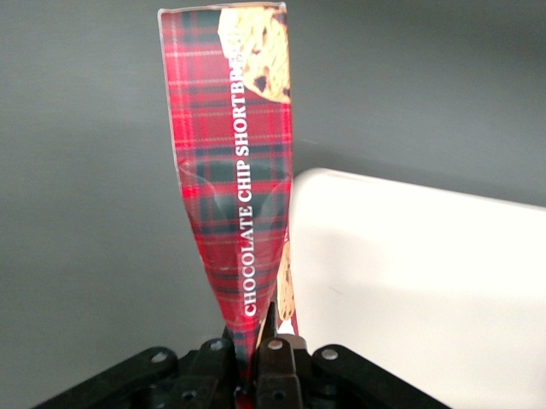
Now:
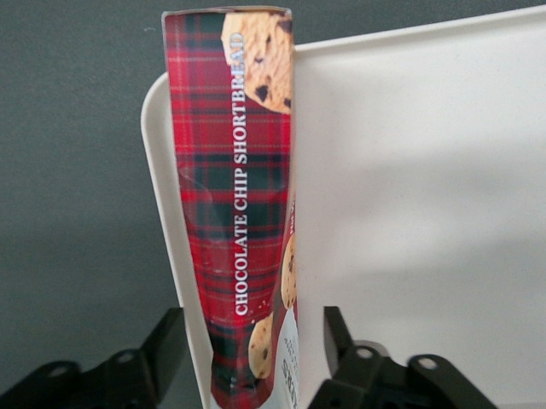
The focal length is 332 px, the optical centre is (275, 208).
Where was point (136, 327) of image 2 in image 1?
hidden
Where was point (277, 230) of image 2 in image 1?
moved
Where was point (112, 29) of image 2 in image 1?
[319, 143]
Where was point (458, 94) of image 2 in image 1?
[473, 240]
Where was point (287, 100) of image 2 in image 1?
moved
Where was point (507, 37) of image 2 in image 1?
[500, 222]
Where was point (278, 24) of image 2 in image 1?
moved
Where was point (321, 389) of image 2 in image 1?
on the gripper
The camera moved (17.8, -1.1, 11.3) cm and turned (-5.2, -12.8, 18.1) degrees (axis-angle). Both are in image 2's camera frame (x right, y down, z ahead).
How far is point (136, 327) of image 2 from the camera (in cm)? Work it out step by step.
Same point in image 1: hidden, so can't triangulate
Estimated depth ≈ 23.3 cm
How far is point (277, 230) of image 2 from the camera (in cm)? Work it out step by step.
Same point in image 1: it moved, so can't triangulate
Estimated depth ≈ 13.1 cm
